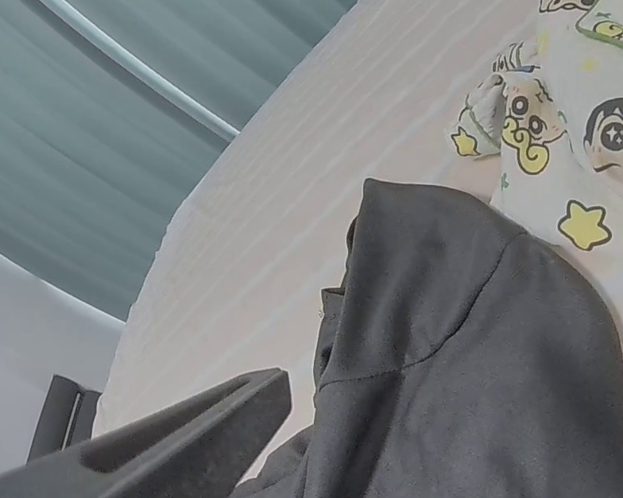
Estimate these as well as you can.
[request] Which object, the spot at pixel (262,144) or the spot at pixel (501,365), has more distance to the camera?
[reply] spot at pixel (262,144)
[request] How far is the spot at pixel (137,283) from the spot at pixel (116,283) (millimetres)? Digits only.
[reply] 136
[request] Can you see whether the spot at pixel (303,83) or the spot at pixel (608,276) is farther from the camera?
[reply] spot at pixel (303,83)
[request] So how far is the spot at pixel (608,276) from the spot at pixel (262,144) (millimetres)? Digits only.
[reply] 778
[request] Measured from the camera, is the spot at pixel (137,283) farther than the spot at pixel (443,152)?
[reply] Yes
